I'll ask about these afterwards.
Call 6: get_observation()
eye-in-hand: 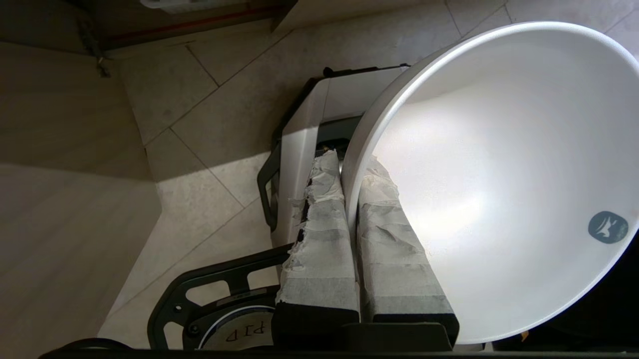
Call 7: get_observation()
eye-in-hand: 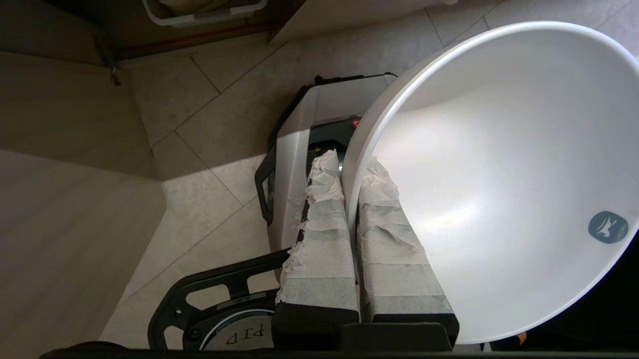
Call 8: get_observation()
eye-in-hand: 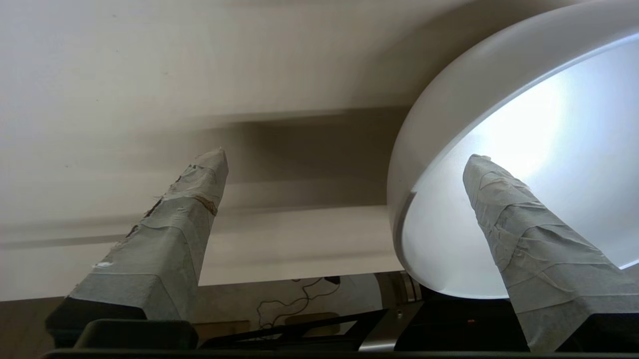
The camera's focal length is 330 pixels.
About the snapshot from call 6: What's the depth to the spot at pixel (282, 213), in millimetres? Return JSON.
{"estimate_mm": 806}
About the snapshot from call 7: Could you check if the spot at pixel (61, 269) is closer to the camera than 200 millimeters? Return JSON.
{"estimate": false}
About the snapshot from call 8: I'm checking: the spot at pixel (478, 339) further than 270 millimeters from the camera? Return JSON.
{"estimate": true}
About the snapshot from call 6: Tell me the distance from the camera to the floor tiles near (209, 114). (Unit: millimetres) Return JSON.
{"estimate_mm": 896}
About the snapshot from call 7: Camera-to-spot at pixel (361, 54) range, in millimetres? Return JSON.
{"estimate_mm": 1061}
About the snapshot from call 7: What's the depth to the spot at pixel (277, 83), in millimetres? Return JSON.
{"estimate_mm": 1004}
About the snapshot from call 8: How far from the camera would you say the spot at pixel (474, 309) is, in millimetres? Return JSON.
{"estimate_mm": 478}
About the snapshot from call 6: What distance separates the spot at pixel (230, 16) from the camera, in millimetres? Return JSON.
{"estimate_mm": 772}
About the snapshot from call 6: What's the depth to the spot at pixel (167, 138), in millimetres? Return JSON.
{"estimate_mm": 879}
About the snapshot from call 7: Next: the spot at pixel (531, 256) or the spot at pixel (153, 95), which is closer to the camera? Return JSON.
{"estimate": "spot at pixel (531, 256)"}
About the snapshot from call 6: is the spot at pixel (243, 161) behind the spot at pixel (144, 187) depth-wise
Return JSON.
{"estimate": true}
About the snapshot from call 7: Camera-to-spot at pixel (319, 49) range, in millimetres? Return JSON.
{"estimate_mm": 1020}
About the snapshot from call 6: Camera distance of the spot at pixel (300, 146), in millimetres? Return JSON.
{"estimate_mm": 736}
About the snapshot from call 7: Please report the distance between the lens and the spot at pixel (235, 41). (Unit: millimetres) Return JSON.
{"estimate_mm": 889}
